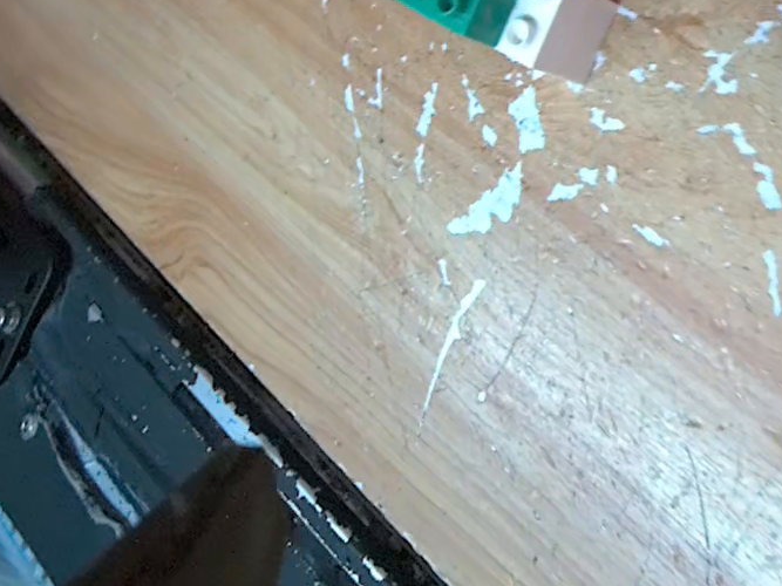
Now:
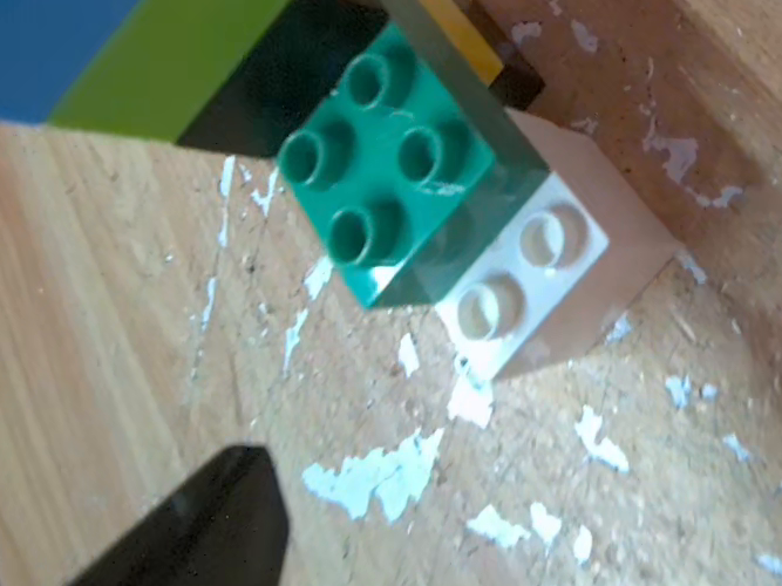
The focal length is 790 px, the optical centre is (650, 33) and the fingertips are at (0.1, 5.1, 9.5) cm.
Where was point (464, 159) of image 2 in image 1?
out of view
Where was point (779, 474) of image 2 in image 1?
[697, 86]
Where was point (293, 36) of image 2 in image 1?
out of view
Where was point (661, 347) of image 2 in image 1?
[623, 59]
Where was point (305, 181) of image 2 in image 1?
out of view
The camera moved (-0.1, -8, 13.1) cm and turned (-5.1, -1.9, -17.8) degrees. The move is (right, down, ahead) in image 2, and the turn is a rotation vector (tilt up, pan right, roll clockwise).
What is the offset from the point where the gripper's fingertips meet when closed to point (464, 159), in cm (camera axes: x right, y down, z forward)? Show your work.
Same point in image 1: out of view, so can't triangulate
Estimated depth ~ 12.5 cm
Right of the camera = (x - centre x) * depth / focal length = (464 - 650) * 12.5 / 790 = -2.9 cm
Down from the camera = (y - centre y) * depth / focal length = (159 - 33) * 12.5 / 790 = 2.0 cm
Offset = (right, down, depth) - fingertips = (-2.9, 2.0, 12.5) - (0.1, 5.1, 9.5) = (-3.0, -3.1, 3.0) cm
If I closed now, would that point be between the fingertips? no
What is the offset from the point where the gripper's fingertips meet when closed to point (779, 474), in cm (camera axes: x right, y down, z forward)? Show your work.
Same point in image 1: (697, 86)
Lens distortion: small
Without the rotation = (697, 86) rotated by (5.1, 1.9, 17.8) degrees = (715, 33)
Shift in y = 33 - 474 = -441 px
Pixels from centre = 33 - 33 = 0 px
Depth = (focal length * move down - pixels from centre * move ahead) / shift = (790 * (-8) - 0 * 13.1) / (-441) = (-6320 - 0) / (-441) = -6320 / (-441) = 14.3 cm
Right of the camera ~ 2.3 cm
Down from the camera ~ 7.4 cm
Offset = (right, down, depth) - fingertips = (2.3, 7.4, 14.3) - (0.1, 5.1, 9.5) = (2.2, 2.3, 4.8) cm
If I closed now, would that point be between the fingertips? no
